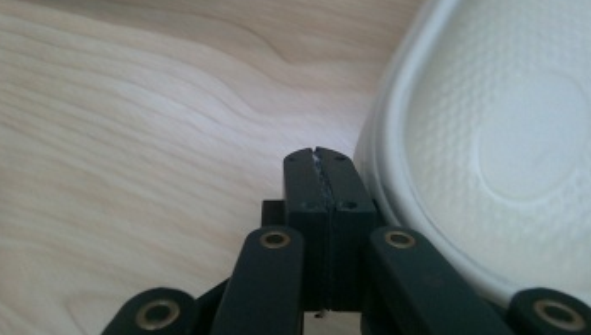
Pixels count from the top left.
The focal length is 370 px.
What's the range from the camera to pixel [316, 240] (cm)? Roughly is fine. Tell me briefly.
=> Around 8cm.
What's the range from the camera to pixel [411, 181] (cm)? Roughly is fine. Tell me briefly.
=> Around 10cm.
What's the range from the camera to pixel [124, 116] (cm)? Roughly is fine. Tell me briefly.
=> Around 16cm.
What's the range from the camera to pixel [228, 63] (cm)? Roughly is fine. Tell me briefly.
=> Around 16cm.
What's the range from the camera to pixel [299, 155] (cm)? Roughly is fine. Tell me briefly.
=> Around 11cm.
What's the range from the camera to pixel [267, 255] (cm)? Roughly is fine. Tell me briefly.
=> Around 7cm.
